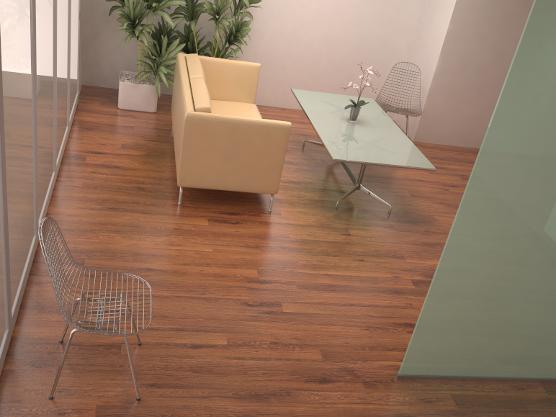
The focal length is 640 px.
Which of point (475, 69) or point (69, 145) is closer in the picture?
point (69, 145)

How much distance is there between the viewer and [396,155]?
5653 mm

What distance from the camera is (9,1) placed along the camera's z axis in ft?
9.78

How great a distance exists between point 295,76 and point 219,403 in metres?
5.34

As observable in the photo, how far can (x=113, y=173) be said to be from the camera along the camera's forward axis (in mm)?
5625

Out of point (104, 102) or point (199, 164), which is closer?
point (199, 164)

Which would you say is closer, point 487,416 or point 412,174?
point 487,416

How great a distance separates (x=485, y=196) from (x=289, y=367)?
1484 millimetres

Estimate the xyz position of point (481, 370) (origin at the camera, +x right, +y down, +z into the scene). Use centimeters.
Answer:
(126, 101, 393)

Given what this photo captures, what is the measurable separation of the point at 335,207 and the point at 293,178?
25.6 inches

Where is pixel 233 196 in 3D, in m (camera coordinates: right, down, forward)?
(-0.39, -0.10, 5.63)

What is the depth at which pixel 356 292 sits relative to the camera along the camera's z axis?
4.61m

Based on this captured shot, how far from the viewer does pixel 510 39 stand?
7.45m

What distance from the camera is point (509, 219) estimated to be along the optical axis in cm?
341

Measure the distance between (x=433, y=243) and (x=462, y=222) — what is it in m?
2.21

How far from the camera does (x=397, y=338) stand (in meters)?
4.20

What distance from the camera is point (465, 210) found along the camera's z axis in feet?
10.9

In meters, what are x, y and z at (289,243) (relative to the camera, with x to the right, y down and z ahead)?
(0.09, 0.28, 5.07)

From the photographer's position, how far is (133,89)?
6982 mm

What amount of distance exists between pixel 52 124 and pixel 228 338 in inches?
88.6

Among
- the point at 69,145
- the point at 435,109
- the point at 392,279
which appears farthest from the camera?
the point at 435,109

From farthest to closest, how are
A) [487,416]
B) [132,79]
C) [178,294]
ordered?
[132,79] > [178,294] > [487,416]

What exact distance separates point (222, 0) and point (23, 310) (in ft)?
13.5
